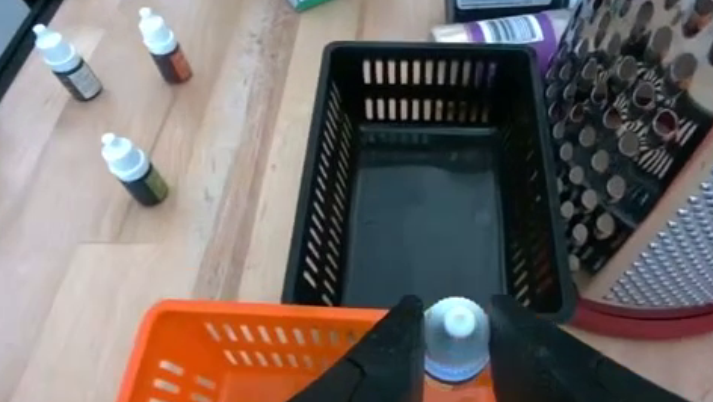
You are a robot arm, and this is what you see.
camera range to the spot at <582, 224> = 20.1 cm
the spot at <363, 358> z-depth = 7.1 cm
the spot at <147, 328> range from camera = 18.5 cm
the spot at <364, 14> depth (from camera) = 36.9 cm
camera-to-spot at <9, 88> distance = 35.3 cm
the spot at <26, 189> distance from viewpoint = 30.3 cm
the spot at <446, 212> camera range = 26.7 cm
